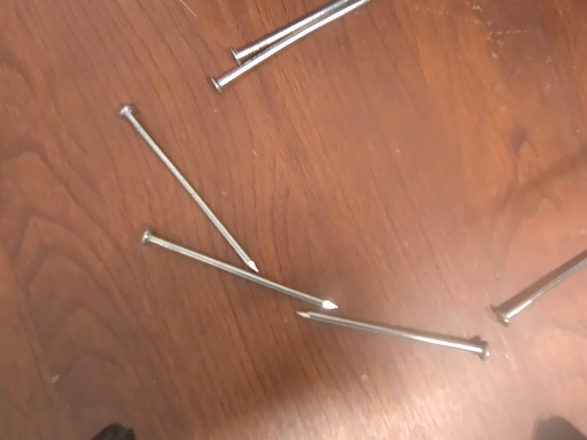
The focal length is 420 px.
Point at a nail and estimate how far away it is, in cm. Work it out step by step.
Location: (127, 110)
Edges: (123, 107), (257, 267)
Apparent size = sqrt((257 - 123)**2 + (267 - 107)**2) = 209 px
Actual size ~ 7.5 cm
Depth = focal length * actual size / apparent size = 420 * 7.5 / 209 = 15.1 cm
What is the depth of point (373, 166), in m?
0.169
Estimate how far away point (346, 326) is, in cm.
16.3
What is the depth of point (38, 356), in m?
0.150
